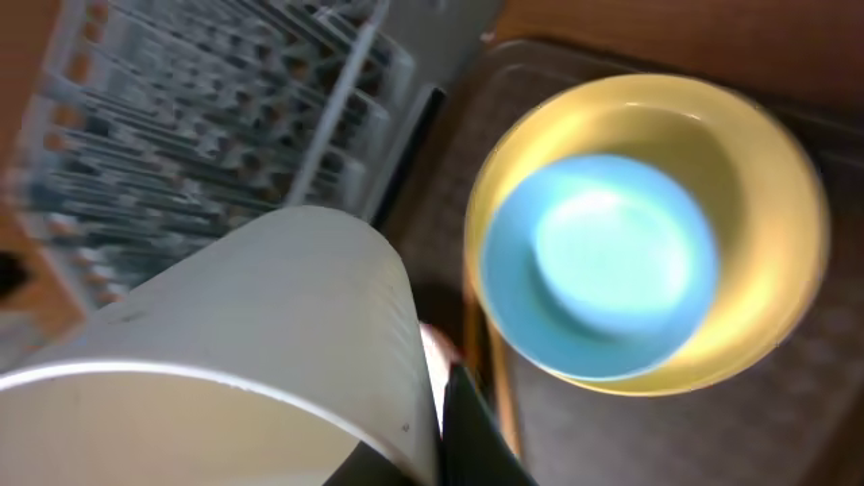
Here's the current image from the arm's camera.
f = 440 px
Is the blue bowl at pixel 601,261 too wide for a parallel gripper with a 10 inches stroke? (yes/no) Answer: no
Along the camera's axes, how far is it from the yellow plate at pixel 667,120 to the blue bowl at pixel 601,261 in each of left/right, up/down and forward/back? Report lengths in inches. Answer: 1.3 inches to the left / 3.3 inches down / 0.6 inches forward
